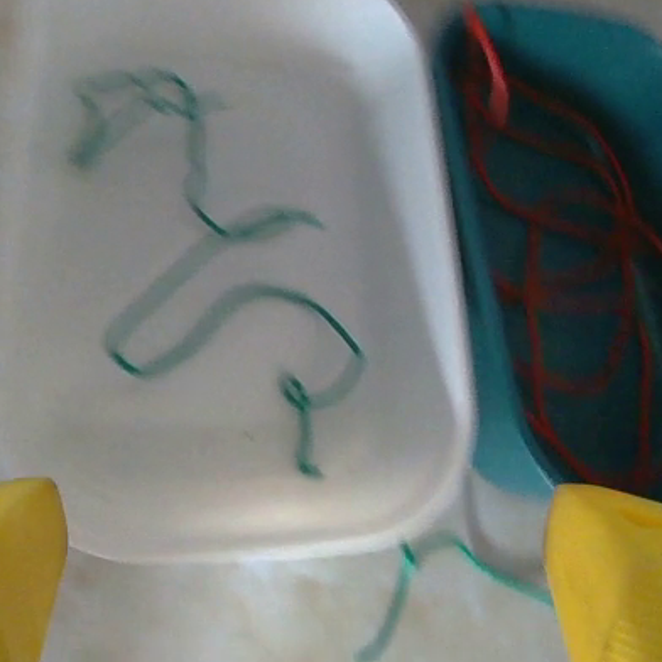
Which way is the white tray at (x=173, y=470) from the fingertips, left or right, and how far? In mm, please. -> 52 left
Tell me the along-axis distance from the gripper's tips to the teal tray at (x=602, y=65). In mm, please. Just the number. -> 301
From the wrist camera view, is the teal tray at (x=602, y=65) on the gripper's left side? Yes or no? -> no
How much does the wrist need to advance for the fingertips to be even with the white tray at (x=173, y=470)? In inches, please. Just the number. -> 5.2
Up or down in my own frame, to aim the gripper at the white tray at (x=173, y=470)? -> down
